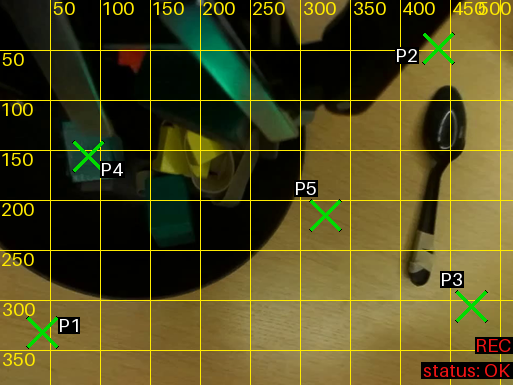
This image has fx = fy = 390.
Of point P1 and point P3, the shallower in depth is point P1.
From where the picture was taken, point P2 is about 0.283 metres away.
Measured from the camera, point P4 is 0.227 metres away.
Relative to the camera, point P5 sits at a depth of 0.296 metres.
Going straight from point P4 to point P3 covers 0.325 metres.
